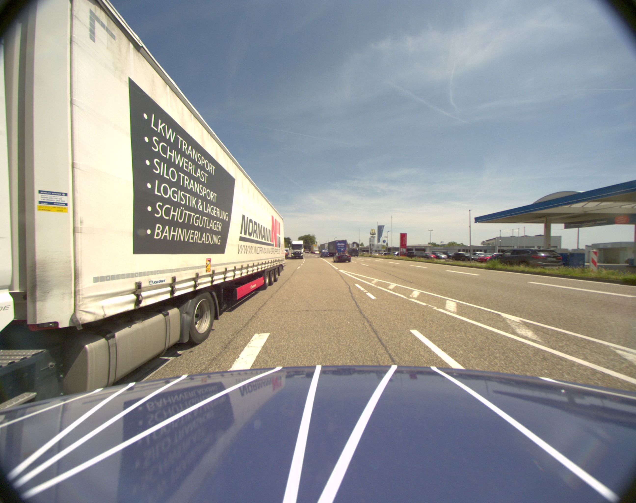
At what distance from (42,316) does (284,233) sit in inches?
541

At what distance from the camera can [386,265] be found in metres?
21.5

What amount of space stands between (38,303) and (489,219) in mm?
31503

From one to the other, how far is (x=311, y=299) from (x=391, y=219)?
120ft

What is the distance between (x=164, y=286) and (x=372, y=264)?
22.1 metres

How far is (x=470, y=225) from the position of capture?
34487 mm

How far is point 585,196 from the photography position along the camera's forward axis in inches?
606

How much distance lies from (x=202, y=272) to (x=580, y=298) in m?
9.99

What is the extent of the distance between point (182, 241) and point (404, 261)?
25456 mm

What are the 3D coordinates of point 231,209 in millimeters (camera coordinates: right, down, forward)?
(-2061, -1055, 5275)

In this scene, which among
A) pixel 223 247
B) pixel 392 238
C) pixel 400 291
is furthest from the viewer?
pixel 392 238

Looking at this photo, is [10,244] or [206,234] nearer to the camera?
[10,244]

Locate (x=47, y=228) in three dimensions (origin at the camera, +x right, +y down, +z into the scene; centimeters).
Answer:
(-215, -20, 177)

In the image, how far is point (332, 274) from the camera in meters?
14.8

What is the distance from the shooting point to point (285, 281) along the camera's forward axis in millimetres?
12839

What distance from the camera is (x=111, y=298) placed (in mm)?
2173

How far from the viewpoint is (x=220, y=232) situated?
4.49 metres

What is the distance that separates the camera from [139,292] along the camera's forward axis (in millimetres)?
2490

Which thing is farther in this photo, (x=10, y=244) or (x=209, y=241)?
(x=209, y=241)

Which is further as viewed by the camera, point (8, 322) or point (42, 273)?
point (42, 273)

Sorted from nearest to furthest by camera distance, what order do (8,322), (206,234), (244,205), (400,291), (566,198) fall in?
(8,322) → (206,234) → (244,205) → (400,291) → (566,198)

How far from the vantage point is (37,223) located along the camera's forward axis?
175 cm

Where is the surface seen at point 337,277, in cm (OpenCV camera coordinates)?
(109, 140, 1333)
